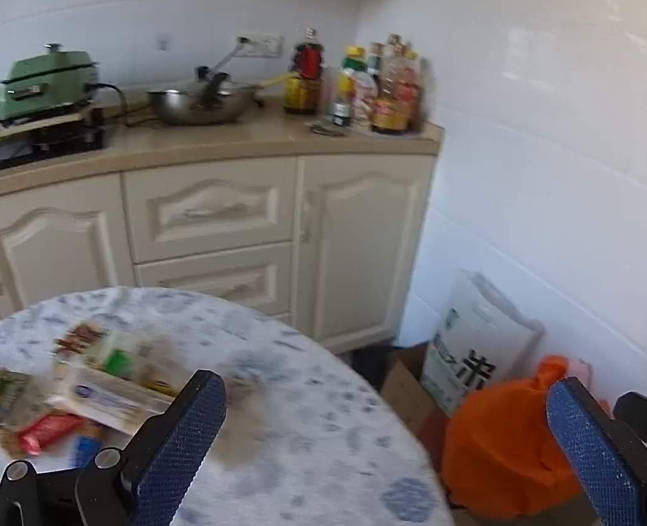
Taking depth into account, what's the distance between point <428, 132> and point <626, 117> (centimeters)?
57.4 cm.
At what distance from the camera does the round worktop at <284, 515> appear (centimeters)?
22.6 cm.
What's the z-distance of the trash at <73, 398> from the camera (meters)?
0.247 m.
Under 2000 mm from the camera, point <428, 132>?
Yes.
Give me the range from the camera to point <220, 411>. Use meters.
0.107 m.
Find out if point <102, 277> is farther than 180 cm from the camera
No.
